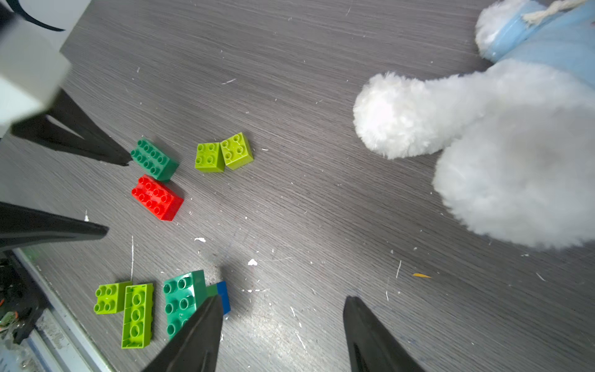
The sideways correction needed to align the end effector with the lime oblong brick at pixel (236, 150) is 6.3 centimeters to the left.
Straight-line range from the fingertips to the teddy: 13.7 centimeters.
Along where the gripper points, the separation between its tips and the lime oblong brick at pixel (236, 150) is 18.2 centimeters.
Judging by the wrist camera, the tool tip reaches alignment with the lime oblong brick at pixel (236, 150) by moving up.
